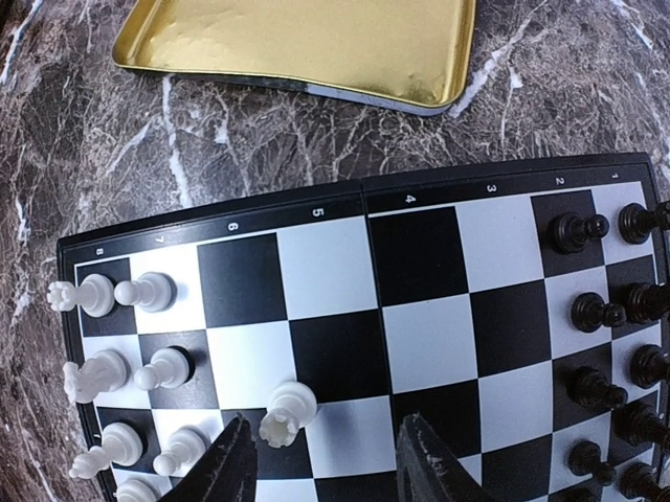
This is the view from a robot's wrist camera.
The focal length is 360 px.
Is it more than 9cm from the camera to the surface at 566,279? (Y/N)
Y
I need to know which is nearer the camera, the surface at 412,116 or the surface at 580,221.
The surface at 580,221
I want to know how far the surface at 446,414 is from the camera. In centimetres, please.
11.6cm
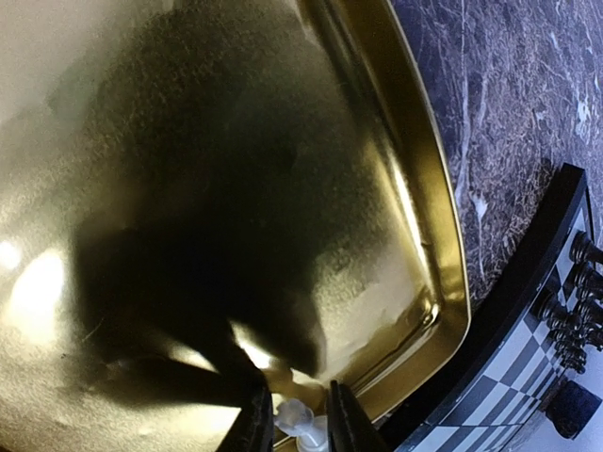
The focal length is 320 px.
Is it more than 4cm from the camera to the surface at 67,360? (Y/N)
Y
I need to know which is nearer the camera, the surface at 124,406 or the surface at 436,288.
The surface at 124,406
I want to know how far the surface at 535,245 is from the camera. In centimetres, please.
11.8cm
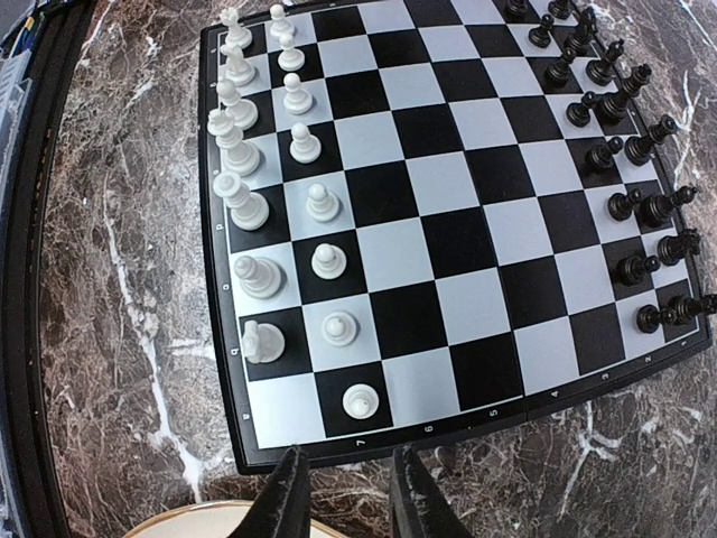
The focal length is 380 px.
Is it more than 10cm from the camera to the surface at 484,365? (Y/N)
Y
I need to know which is nearer the camera, the surface at 672,181 or the surface at 601,471.
The surface at 601,471
I want to know how far the surface at 222,15 is from the camera. In centimetres, please.
18.8cm
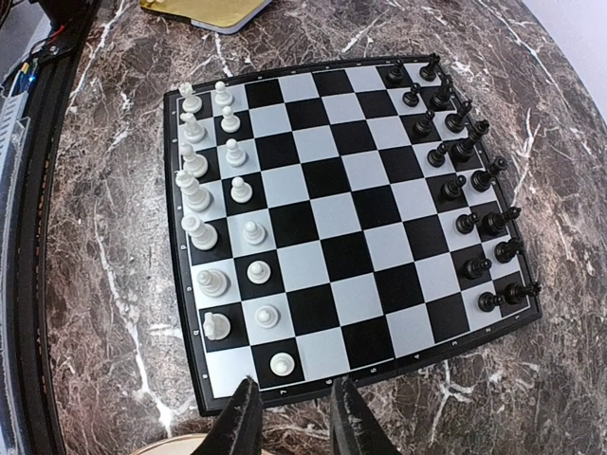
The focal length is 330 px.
Is it more than 17cm from the camera to the surface at 138,131? (Y/N)
Y
I need to know which is nearer the camera, the surface at 32,344 or the surface at 79,140.
The surface at 32,344
I want to know how far the surface at 471,334 is from the camera. In centimetres, please.
21.2cm
